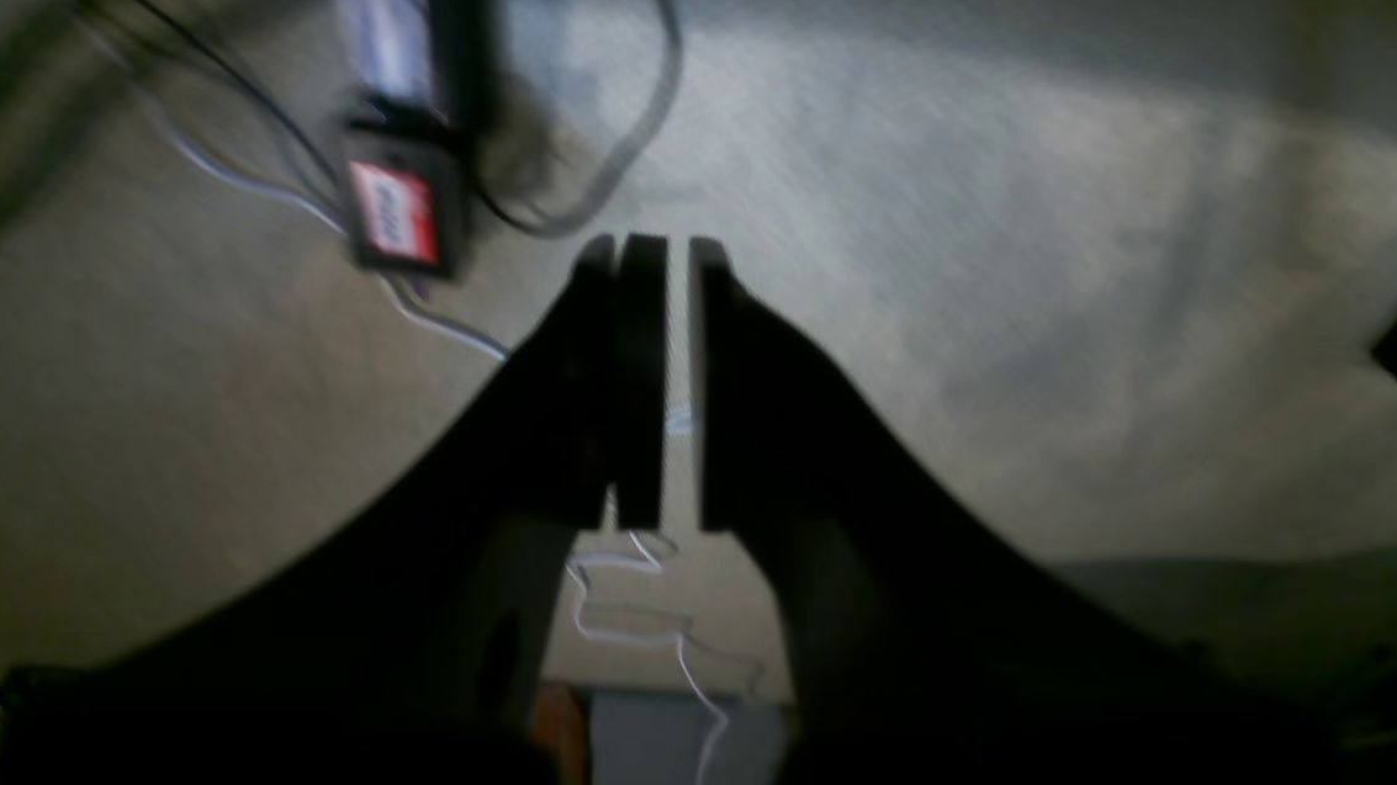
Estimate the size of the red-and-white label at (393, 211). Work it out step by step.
Actual size ≈ 7.8 cm
Endpoints: (389, 168), (399, 257)
Size in the image = √((399 - 389)² + (257 - 168)²) = 90 px
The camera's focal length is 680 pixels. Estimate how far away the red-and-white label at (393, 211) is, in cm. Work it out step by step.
Depth = focal length · actual size / size in the image = 680 · 7.8 / 90 = 58.9 cm
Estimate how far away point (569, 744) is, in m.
1.363
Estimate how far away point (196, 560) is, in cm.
109.6
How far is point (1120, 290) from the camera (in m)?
0.744
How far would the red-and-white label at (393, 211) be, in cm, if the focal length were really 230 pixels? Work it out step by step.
Depth = focal length · actual size / size in the image = 230 · 7.8 / 90 = 19.9 cm
